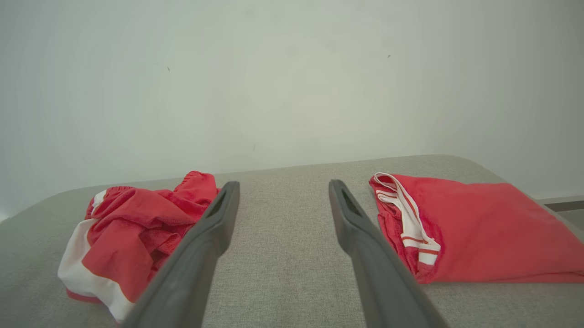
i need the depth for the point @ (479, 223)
24.1 centimetres
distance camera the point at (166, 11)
52.8 centimetres
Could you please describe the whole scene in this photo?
Two pieces of red and white fabric, which look like clothing, rest on a grey textured surface in front of a plain pale wall. The one on the left is crumpled, while the one on the right lies flatter and looks folded. Two dark gripper fingers reach in from the bottom of the view.
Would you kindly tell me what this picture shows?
It shows a gripper's two fingers in front of a grey surface with two red and white cloth items on it, one on each side.
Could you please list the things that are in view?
Two red and white cloth items, a grey textured surface, a pale wall and two gripper fingers are in view.
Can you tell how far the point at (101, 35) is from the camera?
55.6 centimetres
